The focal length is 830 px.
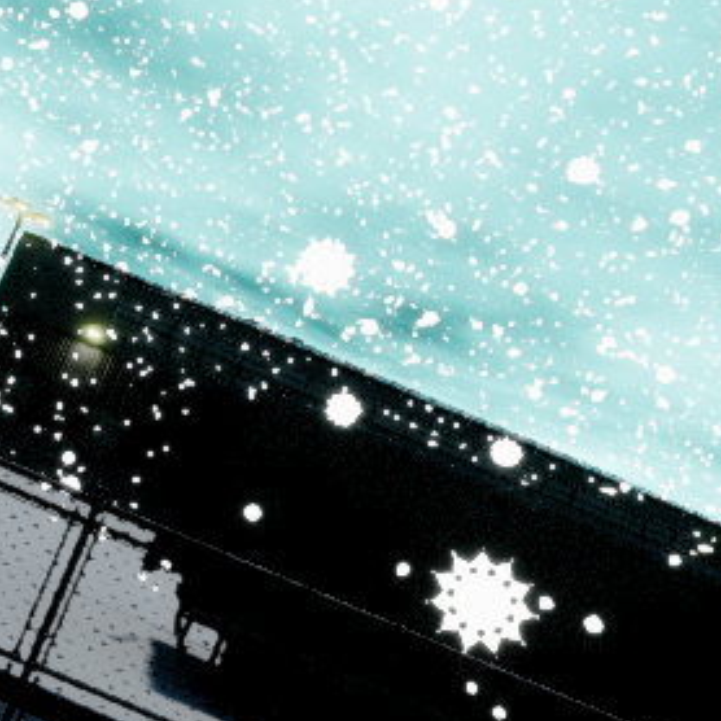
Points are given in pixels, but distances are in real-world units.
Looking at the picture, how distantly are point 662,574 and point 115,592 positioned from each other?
947 cm

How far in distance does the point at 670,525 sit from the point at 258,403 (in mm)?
25803

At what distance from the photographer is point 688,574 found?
422 inches

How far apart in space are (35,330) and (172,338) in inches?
193

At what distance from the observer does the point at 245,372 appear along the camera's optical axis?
29604 millimetres

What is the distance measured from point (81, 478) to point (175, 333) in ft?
19.9

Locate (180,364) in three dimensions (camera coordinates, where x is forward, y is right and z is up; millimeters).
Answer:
(28834, -6556, -136)

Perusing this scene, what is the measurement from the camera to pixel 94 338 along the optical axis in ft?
92.1

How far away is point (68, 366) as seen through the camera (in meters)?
27.7

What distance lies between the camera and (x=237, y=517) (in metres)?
9.53

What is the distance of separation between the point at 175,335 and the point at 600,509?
16.5 m

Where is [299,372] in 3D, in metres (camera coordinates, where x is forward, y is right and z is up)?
(30.14, -2.45, -0.40)

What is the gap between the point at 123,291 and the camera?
2852 centimetres

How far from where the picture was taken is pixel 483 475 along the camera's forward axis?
10333mm

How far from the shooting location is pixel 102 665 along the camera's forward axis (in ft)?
29.8

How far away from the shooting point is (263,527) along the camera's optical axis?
9588mm

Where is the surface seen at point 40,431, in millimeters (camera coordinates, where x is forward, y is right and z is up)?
(27245, -11182, -2504)
